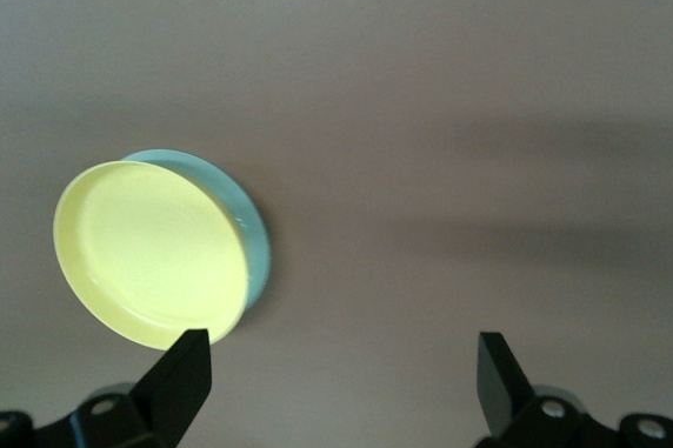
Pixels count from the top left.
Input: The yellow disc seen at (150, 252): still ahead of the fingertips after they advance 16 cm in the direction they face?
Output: Yes.
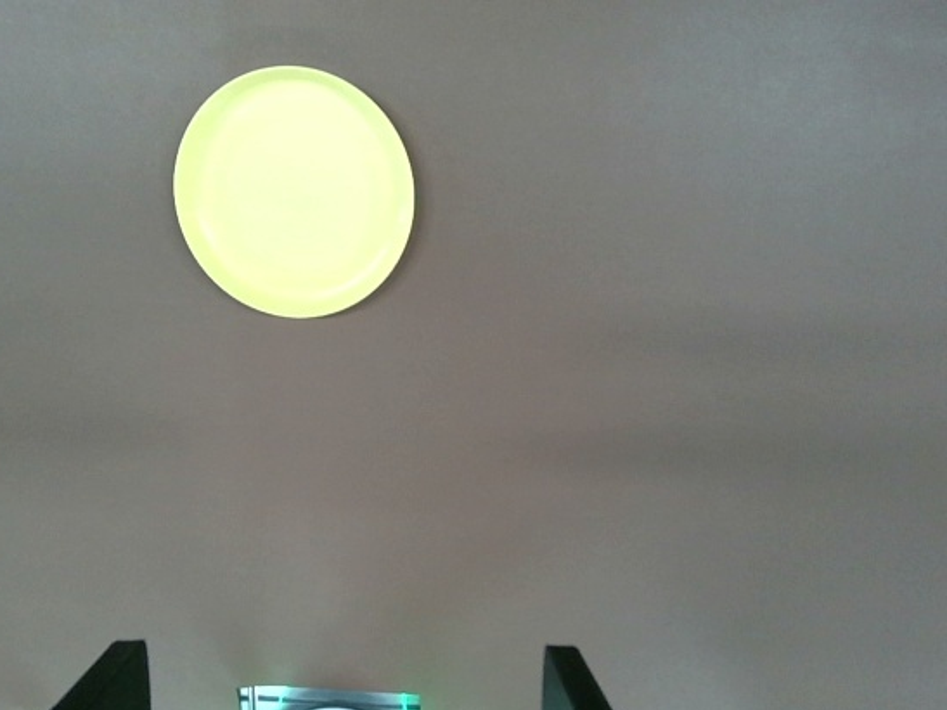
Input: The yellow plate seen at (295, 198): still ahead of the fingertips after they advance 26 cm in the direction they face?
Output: Yes.
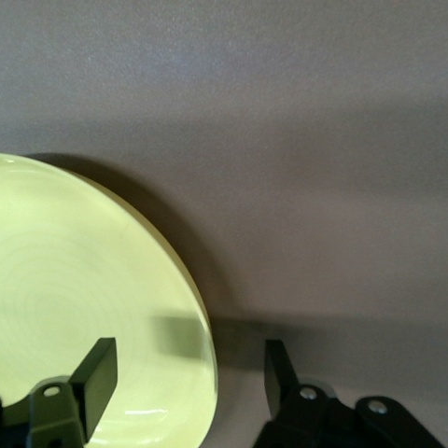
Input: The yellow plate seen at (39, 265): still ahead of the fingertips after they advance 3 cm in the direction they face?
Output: No.
